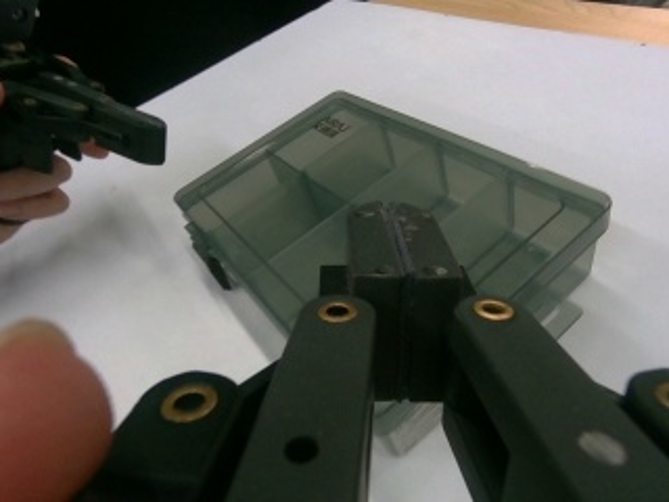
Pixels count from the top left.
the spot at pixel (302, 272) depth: 210 millimetres.
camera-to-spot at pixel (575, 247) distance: 176 millimetres.
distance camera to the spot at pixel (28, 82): 268 millimetres.
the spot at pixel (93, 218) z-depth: 384 millimetres.
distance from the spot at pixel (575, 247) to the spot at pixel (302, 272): 116 millimetres.
